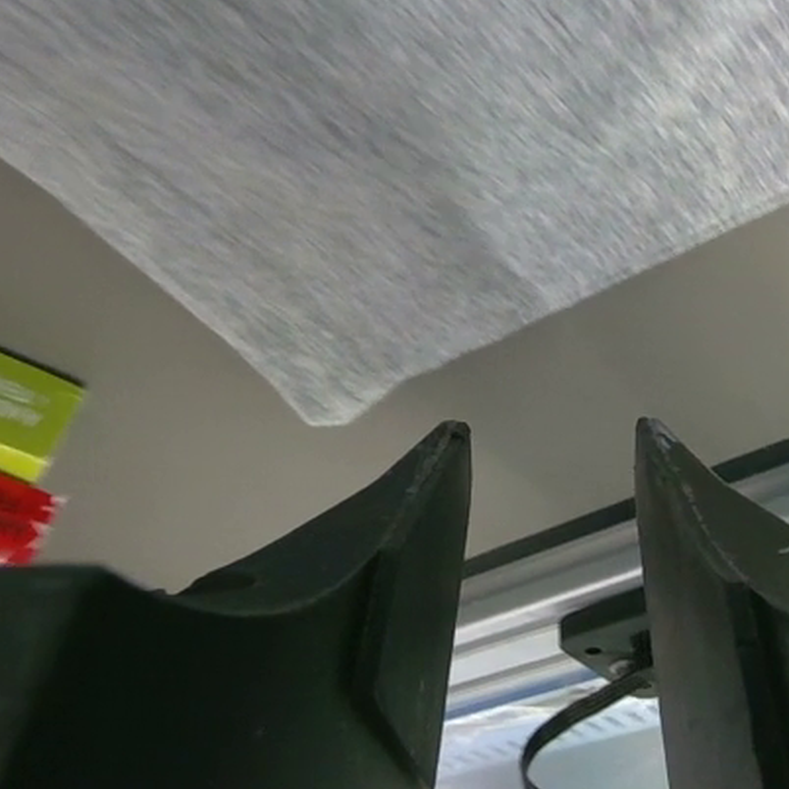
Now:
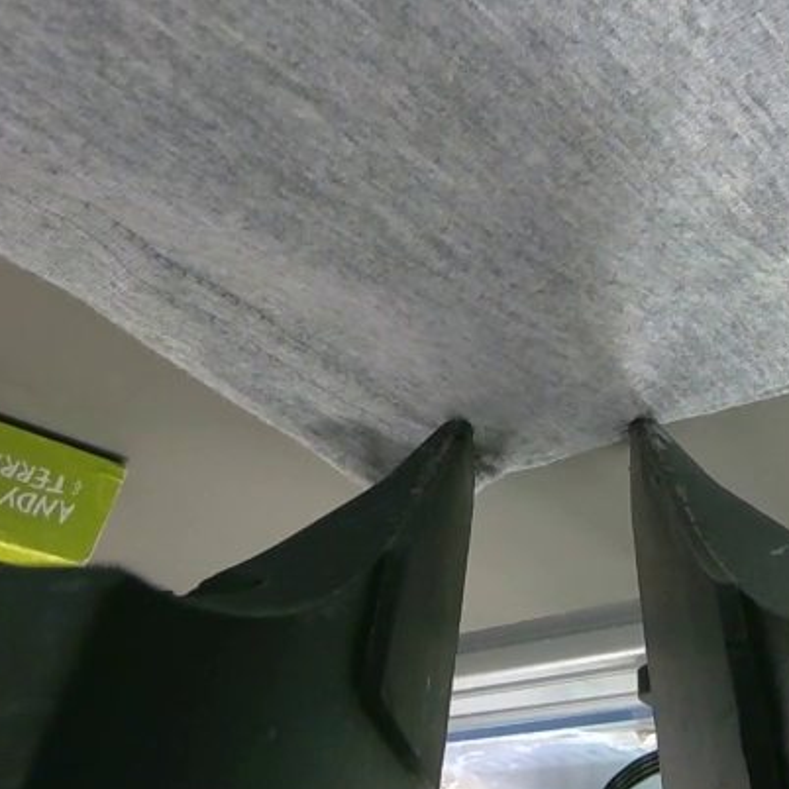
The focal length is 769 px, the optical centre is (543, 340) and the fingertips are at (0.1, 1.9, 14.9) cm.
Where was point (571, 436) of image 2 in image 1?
[455, 329]
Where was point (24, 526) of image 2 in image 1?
out of view
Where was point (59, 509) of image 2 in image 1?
[28, 416]
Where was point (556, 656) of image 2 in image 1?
[483, 614]
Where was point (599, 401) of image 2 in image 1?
[472, 286]
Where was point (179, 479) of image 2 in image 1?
[132, 407]
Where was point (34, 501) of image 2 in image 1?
[5, 407]
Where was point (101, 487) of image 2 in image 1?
[64, 402]
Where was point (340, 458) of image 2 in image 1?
[261, 363]
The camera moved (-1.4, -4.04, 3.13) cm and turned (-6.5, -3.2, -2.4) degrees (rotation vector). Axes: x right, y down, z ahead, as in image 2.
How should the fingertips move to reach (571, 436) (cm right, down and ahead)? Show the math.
Same point in image 1: (455, 329)
Lens distortion: small
Without the rotation = (455, 329) rotated by (6.5, 3.2, 2.4) degrees = (500, 239)
Shift in y = 239 - 436 = -197 px
Pixels from centre = 239 - 340 = -101 px
Depth = (focal length · move down - pixels from centre · move ahead) / shift = (769 · (-4.04) - (-101) · 3.13) / (-197) = (-3106.76 - (-316.13)) / (-197) = -2790.63 / (-197) = 14.2 cm
Right of the camera = (x - centre x) · depth / focal length = (571 - 543) · 14.2 / 769 = 0.5 cm
Down from the camera = (y - centre y) · depth / focal length = (436 - 340) · 14.2 / 769 = 1.8 cm
From the fingertips = (right, down, depth) - fingertips = (0.5, 1.8, 14.2) - (0.1, 1.9, 14.9) = (0.4, -0.1, -0.7) cm
Between the fingers? yes
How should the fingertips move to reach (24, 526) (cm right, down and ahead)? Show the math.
Same point in image 1: out of view, so can't triangulate
Depth by eye ≈ 14.0 cm
Right of the camera ≈ -9.6 cm
Down from the camera ≈ 3.4 cm
From the fingertips = (right, down, depth) - fingertips = (-9.6, 3.4, 14.0) - (0.1, 1.9, 14.9) = (-9.7, 1.5, -0.9) cm
Between the fingers? no
